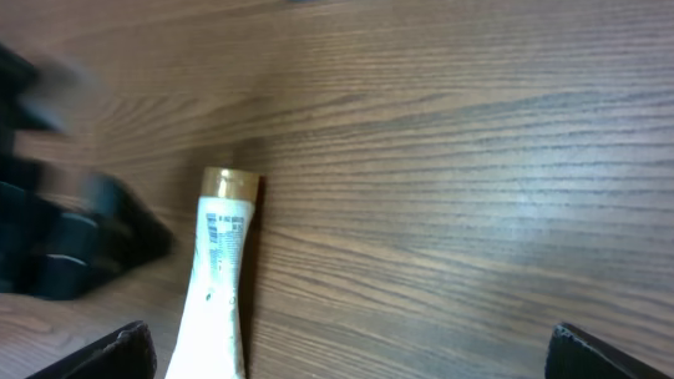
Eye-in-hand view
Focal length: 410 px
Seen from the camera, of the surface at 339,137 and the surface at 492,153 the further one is the surface at 339,137.
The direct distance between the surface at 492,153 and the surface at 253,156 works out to 8 inches.
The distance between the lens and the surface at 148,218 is 10 inches.
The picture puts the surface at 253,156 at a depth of 15 inches.
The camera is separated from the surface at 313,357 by 13 inches.
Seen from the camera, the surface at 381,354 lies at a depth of 12 inches.
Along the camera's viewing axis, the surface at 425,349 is 12 inches out.
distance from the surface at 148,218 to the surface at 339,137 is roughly 6 inches
